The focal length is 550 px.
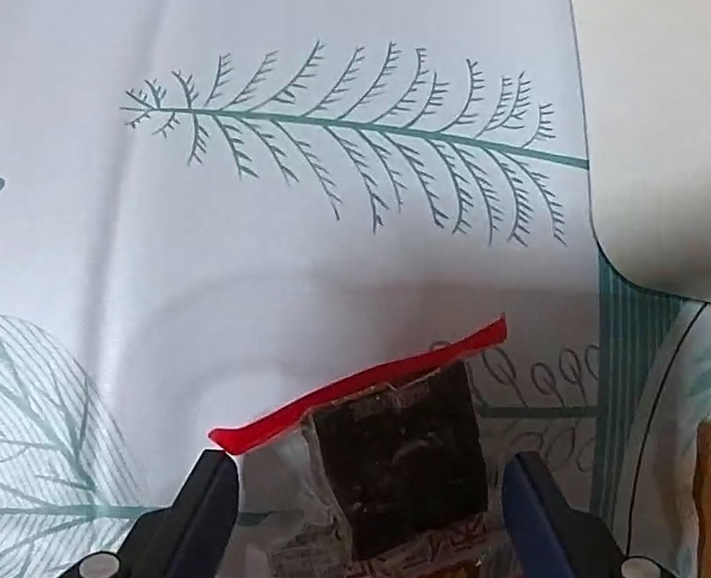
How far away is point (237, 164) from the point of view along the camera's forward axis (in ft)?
0.47

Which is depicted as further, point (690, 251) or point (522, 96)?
point (522, 96)

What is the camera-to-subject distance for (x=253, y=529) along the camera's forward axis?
131 millimetres

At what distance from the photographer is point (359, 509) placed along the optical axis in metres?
0.13

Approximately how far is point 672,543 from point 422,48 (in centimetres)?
19.4

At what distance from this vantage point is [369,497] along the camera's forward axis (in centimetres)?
12.8

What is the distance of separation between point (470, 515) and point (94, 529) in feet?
0.33

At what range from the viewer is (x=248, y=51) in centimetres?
14.9

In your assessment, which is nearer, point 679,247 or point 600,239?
point 679,247

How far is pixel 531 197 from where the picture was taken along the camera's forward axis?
0.545 feet

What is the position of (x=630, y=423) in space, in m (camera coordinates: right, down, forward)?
(0.091, 0.044, 0.161)

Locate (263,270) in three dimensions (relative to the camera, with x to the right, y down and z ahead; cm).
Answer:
(-2.4, -0.5, 14.0)

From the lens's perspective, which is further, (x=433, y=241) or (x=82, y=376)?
(x=433, y=241)

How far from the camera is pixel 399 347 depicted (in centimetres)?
14.8

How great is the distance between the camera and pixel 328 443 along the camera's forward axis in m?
0.13

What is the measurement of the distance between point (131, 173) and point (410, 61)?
91mm

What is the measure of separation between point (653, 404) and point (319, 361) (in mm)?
116

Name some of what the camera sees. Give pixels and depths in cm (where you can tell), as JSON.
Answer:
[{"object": "clear red-edged packet", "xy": [393, 505]}, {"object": "table", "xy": [235, 123], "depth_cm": 14.5}]
